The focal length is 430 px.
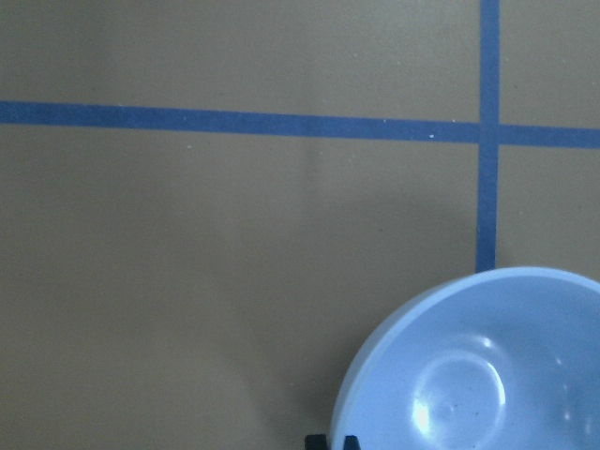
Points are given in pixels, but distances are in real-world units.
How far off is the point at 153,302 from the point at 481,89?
0.594 feet

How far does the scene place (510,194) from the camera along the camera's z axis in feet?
0.684

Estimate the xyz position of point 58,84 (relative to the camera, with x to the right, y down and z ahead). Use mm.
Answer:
(-104, -61, 187)

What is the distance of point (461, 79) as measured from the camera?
205 mm

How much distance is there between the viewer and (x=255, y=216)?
19.7cm

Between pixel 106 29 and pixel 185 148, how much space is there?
0.201 feet

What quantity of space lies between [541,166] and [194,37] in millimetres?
173

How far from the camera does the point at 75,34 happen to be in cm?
18.8

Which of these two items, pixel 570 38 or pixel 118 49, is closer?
pixel 118 49

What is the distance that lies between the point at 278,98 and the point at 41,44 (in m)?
0.104

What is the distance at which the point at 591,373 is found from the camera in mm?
181

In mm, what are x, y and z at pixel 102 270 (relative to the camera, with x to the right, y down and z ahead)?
(-87, 19, 191)

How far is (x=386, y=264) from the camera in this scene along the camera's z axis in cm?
20.3

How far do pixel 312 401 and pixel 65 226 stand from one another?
135 mm

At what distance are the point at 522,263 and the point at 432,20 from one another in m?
0.124

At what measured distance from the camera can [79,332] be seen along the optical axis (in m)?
0.190

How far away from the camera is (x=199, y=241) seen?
0.640 feet

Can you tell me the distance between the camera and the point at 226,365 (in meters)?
0.197

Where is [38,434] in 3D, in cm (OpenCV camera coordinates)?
(-11.4, 9.1, 18.9)
